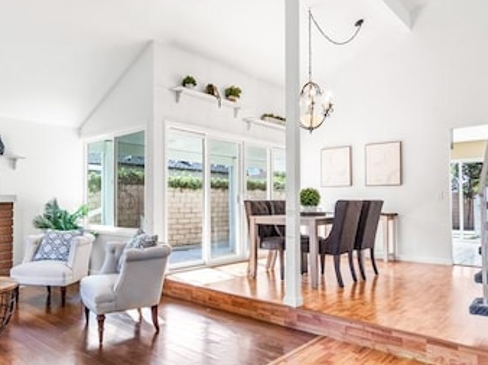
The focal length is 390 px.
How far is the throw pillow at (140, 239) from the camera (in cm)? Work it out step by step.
Endpoints: (127, 242), (157, 242)
Real span ≈ 28.7 cm
Apparent span = 157 − 127 = 30 px
Depth = focal length × real span ÷ apparent span = 390 × 28.7 ÷ 30 = 373.1 cm
